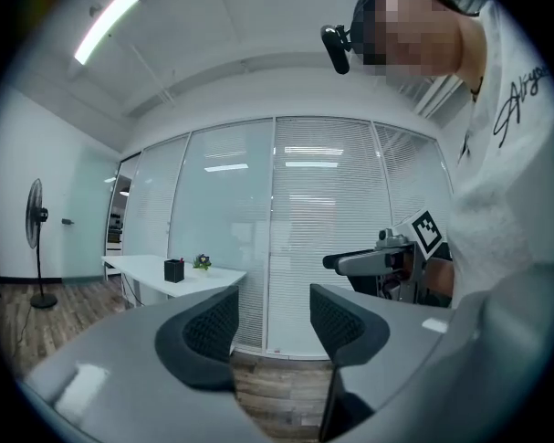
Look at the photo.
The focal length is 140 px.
[request] camera to the holder at (x=172, y=269) distance pls
(in m)
[reply] Approximately 0.7 m
[request] Less than 1 m between the lens and point (x=188, y=279)? Return a boolean.
[reply] True
[request] please estimate depth for point (x=304, y=143)
(in m)
[reply] Approximately 1.2 m
[request] So how far away from us is point (x=173, y=222) in this picture in m?
[reply] Approximately 1.3 m
[request] So how far away from us is point (x=237, y=181) in this picture in m?
[reply] Approximately 1.2 m
[request] am i right that point (x=320, y=165) is further from camera than point (x=209, y=109)
Return a boolean.
[reply] False
[request] How far is point (x=335, y=163) from where the picture was taken in m?
[reply] Approximately 1.2 m
